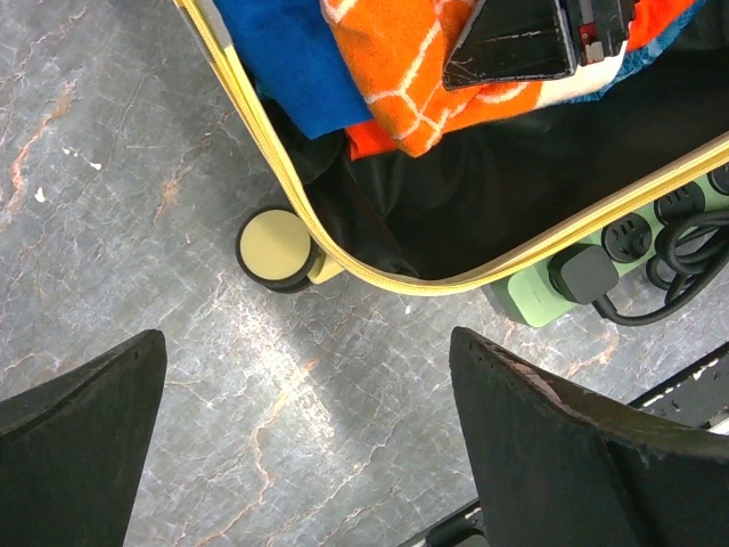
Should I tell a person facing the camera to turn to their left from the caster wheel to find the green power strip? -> yes
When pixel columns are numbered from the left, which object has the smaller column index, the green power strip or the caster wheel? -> the caster wheel
